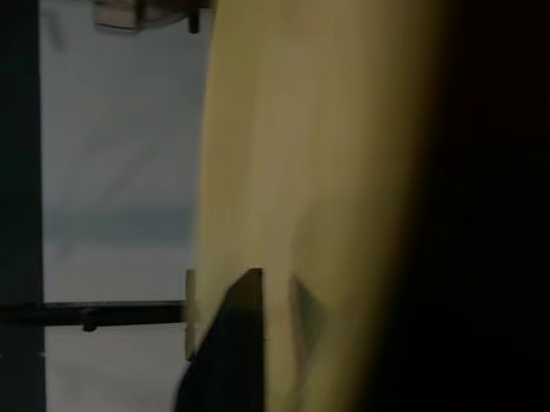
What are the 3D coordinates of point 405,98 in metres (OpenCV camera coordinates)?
(0.023, -0.019, 0.088)

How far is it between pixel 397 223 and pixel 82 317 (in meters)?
1.074

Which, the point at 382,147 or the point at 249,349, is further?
the point at 382,147

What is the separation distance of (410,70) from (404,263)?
0.113 ft

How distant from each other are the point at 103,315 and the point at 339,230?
1044 mm

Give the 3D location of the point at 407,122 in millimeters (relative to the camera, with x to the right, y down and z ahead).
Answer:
(23, -15, 86)

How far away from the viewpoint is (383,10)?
9.7 centimetres

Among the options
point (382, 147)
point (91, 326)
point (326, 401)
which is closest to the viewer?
point (326, 401)

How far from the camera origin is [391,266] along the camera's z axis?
0.273 feet

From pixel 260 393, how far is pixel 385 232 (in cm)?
3.7

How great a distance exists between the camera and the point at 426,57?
0.274 ft

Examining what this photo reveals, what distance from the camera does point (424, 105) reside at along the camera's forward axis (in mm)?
83

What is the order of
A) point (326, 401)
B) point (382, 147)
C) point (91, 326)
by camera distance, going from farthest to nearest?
1. point (91, 326)
2. point (382, 147)
3. point (326, 401)

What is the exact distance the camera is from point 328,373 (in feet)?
0.234

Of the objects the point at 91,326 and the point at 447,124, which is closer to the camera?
the point at 447,124

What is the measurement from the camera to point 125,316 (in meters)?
1.057

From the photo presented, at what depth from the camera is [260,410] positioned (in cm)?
6.4

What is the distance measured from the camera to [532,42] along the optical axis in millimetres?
71

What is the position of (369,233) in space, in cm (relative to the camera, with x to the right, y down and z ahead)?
(1.8, 0.5, 9.3)

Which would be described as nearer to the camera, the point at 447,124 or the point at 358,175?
the point at 447,124

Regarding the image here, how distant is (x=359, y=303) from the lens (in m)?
0.082
